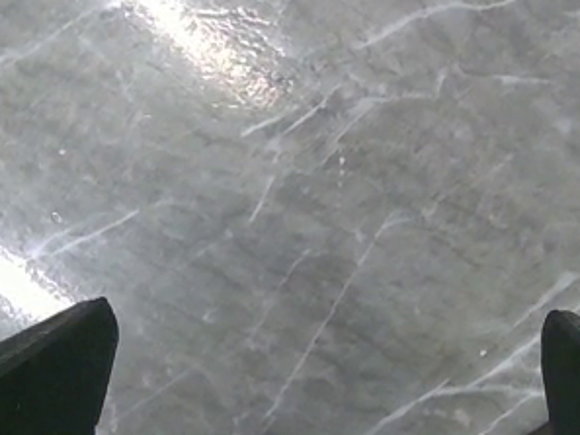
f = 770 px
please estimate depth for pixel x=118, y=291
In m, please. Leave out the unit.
0.295

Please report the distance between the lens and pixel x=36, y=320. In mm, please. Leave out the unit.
293

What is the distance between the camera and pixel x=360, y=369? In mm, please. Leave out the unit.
311

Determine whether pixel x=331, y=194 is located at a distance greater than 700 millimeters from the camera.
Nope

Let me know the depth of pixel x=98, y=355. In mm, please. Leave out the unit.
146

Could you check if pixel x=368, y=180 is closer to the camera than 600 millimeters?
Yep

